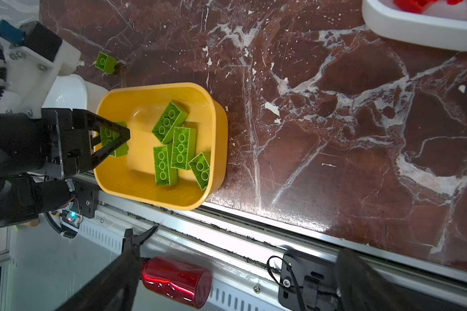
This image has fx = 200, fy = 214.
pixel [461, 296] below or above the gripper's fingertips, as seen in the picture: Below.
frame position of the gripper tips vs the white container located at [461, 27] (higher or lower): Lower.
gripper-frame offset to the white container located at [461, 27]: 186 millimeters right / 93 millimeters up / 121 millimeters forward.
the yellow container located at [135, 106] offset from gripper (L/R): 185 millimeters left.
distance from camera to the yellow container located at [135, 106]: 379 millimeters.
